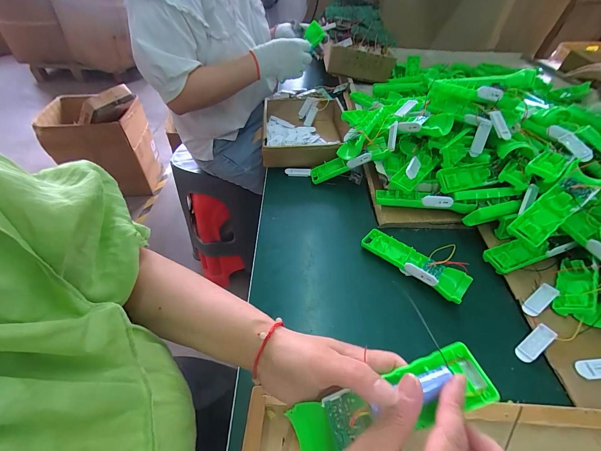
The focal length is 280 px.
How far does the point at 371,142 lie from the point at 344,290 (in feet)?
1.013

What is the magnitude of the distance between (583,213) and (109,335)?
1.993 ft

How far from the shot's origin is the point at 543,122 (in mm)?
553

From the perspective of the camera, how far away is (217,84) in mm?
679

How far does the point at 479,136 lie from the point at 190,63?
0.624 m

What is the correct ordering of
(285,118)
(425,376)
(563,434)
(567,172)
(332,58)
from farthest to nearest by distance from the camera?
(332,58)
(285,118)
(567,172)
(563,434)
(425,376)

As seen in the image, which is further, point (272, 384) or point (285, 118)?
point (285, 118)

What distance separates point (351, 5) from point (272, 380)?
1411 mm

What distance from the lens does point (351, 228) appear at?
507 mm

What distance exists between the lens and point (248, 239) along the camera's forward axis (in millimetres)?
1074

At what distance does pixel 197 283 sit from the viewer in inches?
11.89

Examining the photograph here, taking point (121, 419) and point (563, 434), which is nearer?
point (121, 419)

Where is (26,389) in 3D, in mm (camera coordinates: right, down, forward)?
(-139, 83, 140)

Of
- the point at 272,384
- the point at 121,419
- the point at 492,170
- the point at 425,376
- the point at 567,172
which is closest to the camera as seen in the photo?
the point at 121,419

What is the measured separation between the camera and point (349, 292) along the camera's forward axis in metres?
0.423

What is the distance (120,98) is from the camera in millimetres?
1498

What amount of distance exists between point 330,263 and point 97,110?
158.4 cm

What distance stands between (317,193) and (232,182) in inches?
16.32

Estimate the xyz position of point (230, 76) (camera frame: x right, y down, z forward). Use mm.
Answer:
(-168, -358, 663)

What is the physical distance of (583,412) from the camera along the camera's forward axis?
0.300 metres

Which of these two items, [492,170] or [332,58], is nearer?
[492,170]

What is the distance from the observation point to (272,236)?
0.481 m

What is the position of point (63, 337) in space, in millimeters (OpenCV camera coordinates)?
(-135, 64, 158)
